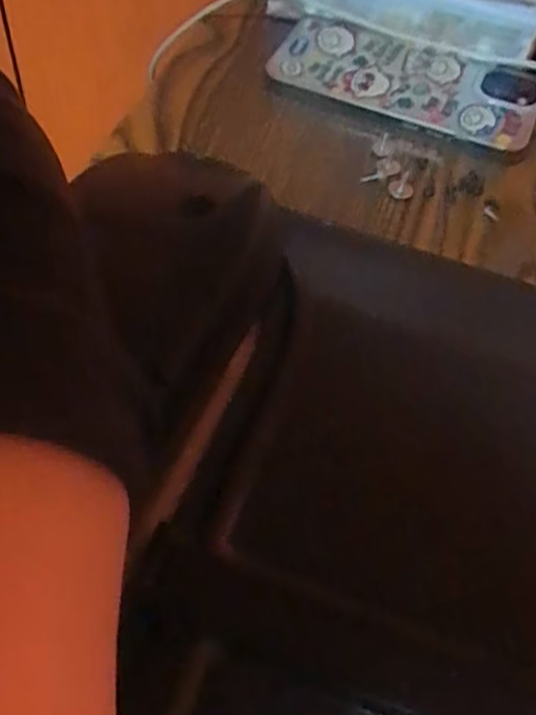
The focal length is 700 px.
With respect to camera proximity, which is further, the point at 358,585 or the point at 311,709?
the point at 358,585

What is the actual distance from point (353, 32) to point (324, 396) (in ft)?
0.77

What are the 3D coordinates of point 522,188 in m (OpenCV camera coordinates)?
(0.121, -0.080, 0.339)

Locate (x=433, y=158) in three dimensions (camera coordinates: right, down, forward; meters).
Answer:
(0.080, -0.096, 0.344)

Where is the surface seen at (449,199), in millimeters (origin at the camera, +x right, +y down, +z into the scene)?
(84, -73, 329)

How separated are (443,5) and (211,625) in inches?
12.32

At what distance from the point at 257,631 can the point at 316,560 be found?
26mm

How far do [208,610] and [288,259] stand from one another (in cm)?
12.6

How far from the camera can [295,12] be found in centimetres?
36.9

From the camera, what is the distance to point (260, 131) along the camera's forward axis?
34.2cm

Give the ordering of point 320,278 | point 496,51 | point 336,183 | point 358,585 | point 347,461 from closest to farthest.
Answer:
point 358,585 < point 347,461 < point 320,278 < point 336,183 < point 496,51

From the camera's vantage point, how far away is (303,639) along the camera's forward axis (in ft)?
0.61

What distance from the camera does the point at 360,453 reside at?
8.58 inches

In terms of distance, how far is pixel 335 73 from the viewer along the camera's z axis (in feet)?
1.16

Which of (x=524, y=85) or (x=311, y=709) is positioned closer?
(x=311, y=709)

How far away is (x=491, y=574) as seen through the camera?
0.20m

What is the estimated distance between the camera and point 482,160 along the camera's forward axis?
0.34 meters

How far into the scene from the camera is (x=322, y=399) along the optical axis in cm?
22.4

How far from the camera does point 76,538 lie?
0.12 meters

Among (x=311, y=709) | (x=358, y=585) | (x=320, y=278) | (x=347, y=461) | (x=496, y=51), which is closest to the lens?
(x=311, y=709)

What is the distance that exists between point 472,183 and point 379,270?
3.69 inches

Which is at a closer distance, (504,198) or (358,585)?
(358,585)

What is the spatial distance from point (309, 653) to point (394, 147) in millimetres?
244
